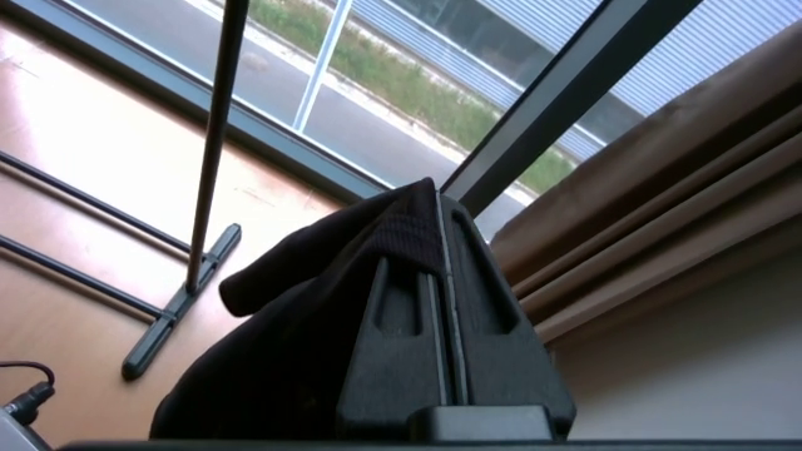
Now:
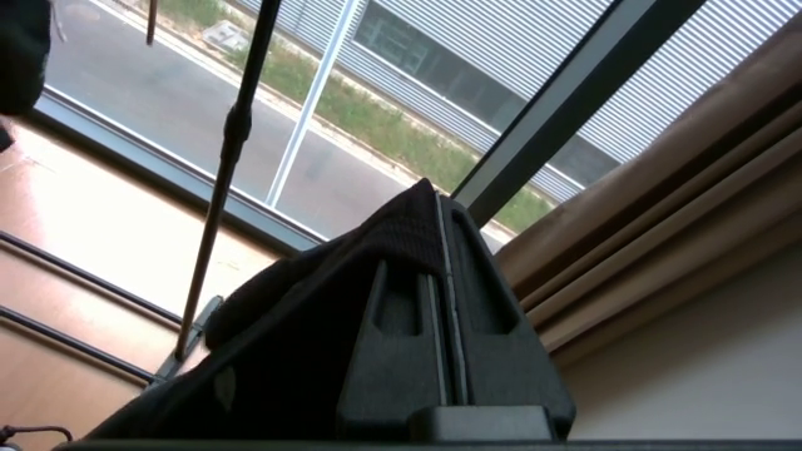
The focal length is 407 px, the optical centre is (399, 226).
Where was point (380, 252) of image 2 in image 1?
on the gripper
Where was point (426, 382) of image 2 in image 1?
on the gripper
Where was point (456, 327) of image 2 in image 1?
on the gripper
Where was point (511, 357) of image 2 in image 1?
on the gripper
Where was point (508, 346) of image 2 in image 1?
on the gripper
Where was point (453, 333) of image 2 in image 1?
on the gripper
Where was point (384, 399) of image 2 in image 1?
on the gripper
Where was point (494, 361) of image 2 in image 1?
on the gripper
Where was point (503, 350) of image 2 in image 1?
on the gripper
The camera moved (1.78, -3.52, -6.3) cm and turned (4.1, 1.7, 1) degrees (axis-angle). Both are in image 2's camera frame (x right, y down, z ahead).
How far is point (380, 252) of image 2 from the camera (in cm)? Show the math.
In image 1: it moves with the camera, so can't triangulate
Depth by eye ≈ 12.0 cm
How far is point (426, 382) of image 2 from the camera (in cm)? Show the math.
In image 1: it moves with the camera, so can't triangulate
Depth by eye ≈ 8.2 cm
